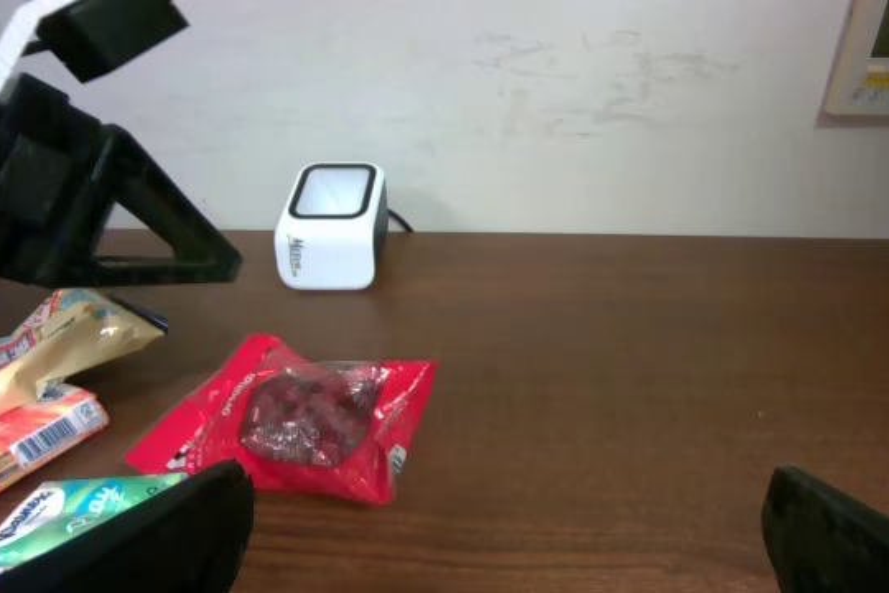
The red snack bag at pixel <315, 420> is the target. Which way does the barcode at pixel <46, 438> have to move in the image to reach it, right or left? right
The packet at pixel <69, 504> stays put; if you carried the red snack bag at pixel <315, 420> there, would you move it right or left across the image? left
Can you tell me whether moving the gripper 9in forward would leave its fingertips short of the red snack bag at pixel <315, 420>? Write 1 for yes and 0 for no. 0
